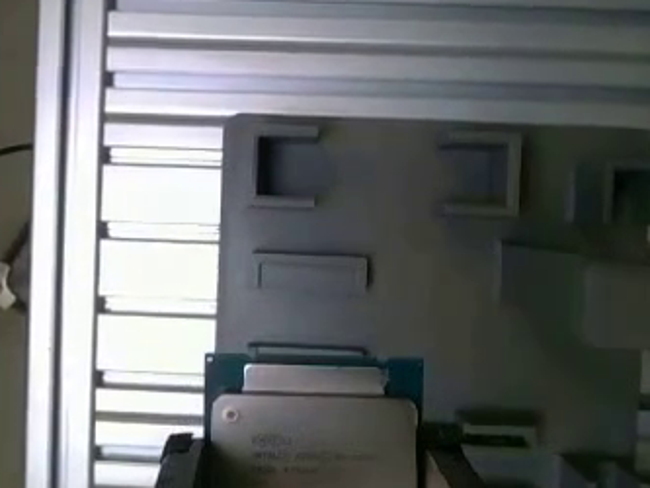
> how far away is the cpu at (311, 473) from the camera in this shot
15.8 centimeters.
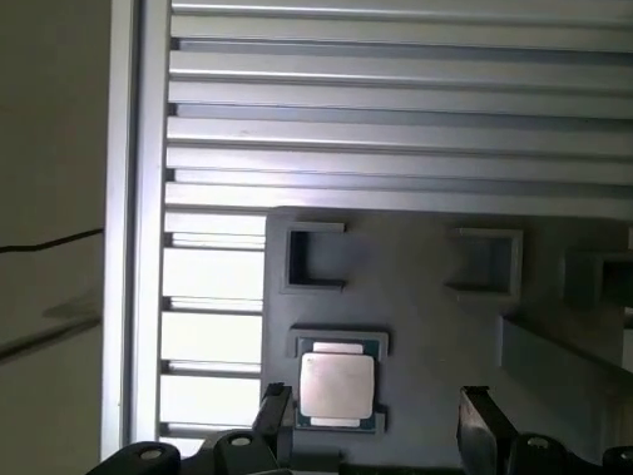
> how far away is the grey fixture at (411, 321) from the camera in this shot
29.4 centimeters.
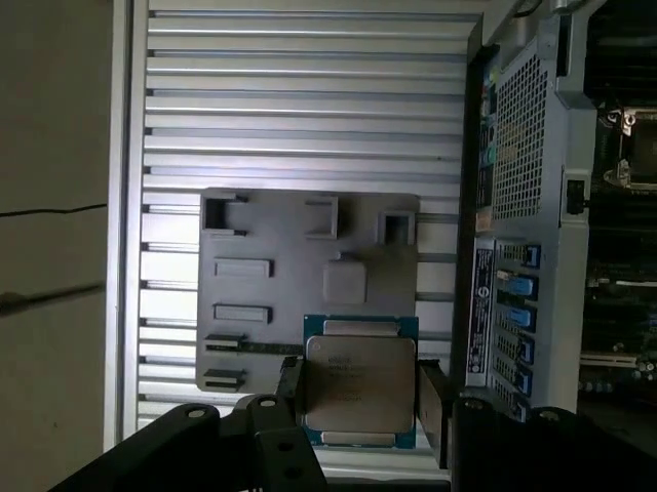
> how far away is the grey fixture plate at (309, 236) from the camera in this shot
37.1 centimeters.
